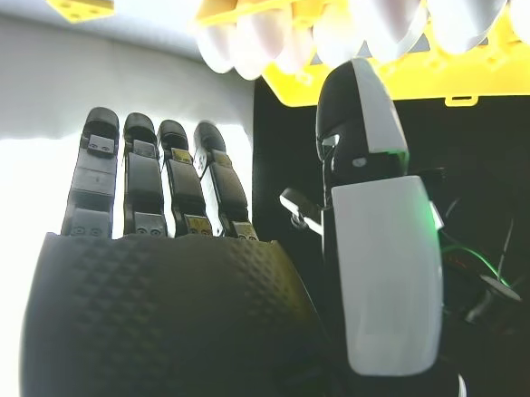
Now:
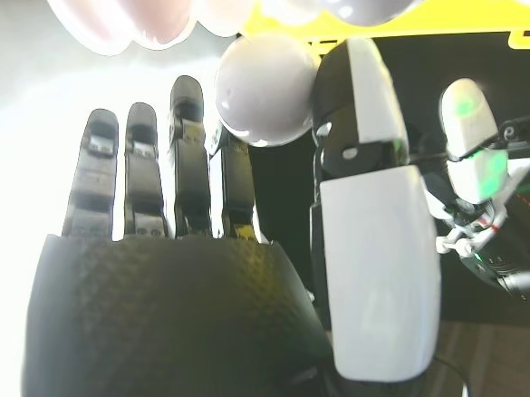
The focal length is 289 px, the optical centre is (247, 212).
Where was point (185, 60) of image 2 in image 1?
[218, 118]
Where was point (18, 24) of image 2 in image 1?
[117, 64]
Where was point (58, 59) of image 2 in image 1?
[135, 93]
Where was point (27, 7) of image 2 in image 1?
[126, 55]
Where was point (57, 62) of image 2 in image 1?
[134, 94]
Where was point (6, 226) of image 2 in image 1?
[54, 206]
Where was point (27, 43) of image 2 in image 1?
[118, 77]
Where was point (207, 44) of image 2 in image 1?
[235, 112]
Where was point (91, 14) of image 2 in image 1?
[224, 44]
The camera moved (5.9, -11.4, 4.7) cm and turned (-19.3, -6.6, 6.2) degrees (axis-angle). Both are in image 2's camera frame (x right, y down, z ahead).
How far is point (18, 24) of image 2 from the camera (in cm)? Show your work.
In image 1: (117, 64)
Lens distortion: too large to triangulate
Estimated depth ~ 26.0 cm
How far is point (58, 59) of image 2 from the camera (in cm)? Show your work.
In image 1: (135, 93)
Lens distortion: too large to triangulate
Estimated depth ~ 28.8 cm
